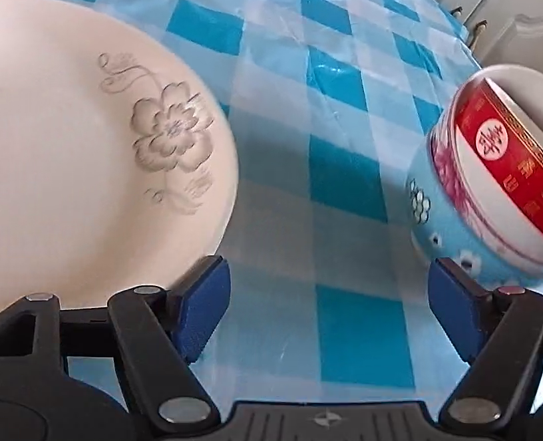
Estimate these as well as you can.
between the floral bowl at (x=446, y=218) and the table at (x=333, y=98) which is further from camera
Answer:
table
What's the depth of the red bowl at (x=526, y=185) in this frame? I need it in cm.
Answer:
19
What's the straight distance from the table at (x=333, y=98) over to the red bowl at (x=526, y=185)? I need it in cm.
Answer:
19
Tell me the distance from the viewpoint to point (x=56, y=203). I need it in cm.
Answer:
18
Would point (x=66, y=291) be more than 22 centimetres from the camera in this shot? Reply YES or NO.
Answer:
NO.
